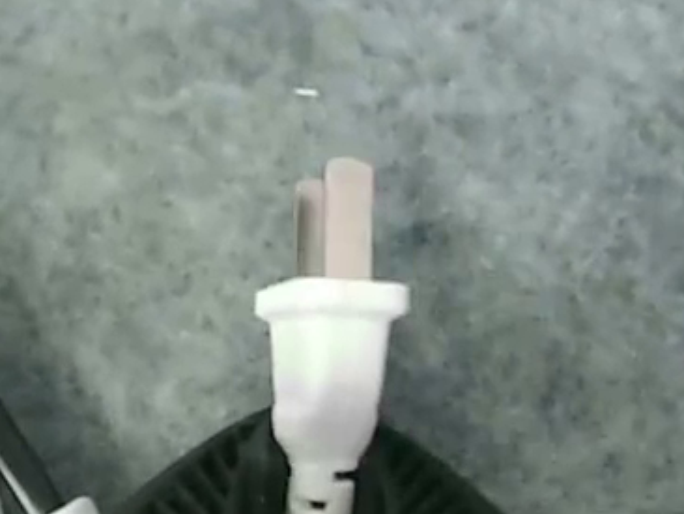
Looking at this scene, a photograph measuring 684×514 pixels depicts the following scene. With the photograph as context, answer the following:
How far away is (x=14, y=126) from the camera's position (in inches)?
6.46

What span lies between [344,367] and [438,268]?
4.5cm

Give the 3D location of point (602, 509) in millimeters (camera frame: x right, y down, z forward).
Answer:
(48, 46, 151)

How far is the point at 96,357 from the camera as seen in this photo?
0.162 m

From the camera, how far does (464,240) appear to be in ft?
0.508

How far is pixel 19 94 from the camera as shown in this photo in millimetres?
164

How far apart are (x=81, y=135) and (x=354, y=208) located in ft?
0.218

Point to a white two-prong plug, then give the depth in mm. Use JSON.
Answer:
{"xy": [329, 348], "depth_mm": 116}

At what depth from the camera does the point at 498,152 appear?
0.154m

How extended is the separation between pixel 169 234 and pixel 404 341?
0.049m

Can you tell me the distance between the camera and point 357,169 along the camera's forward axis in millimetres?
124

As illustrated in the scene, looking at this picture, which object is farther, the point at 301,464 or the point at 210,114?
the point at 210,114

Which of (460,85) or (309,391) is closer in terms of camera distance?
(309,391)

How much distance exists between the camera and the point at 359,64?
157 mm

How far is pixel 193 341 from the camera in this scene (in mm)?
160

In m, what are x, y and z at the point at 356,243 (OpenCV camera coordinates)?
(0.002, -0.002, 0.122)

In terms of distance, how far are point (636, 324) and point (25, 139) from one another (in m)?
0.119
